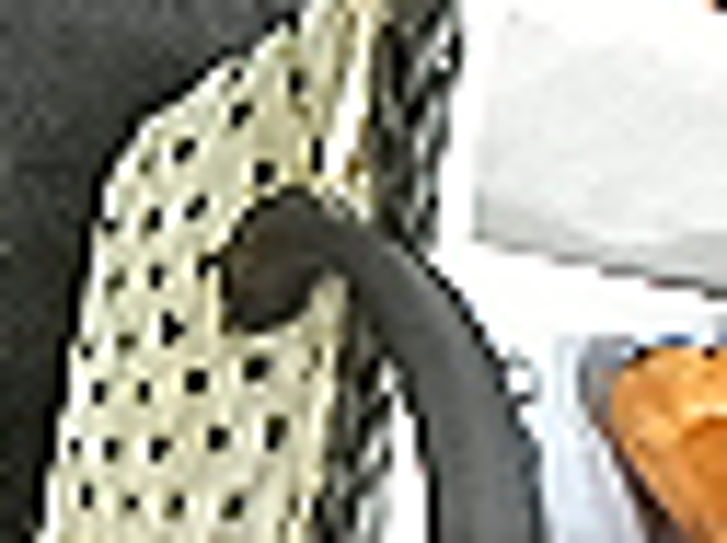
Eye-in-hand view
Question: What is the direct line distance between pixel 617,444 and pixel 548,225 in centimetres? Number only.
Answer: 7.1

Question: How far back is pixel 617,444 relative to pixel 178,537, as seen by the camera in centimetres? Number only.
Answer: 7.4

Question: How far is it from pixel 178,525 over to pixel 178,537 in centimetres? Number only.
Answer: 0.3

Question: Now determine: pixel 548,225 or pixel 328,144, which is farther from the camera?
Answer: pixel 548,225

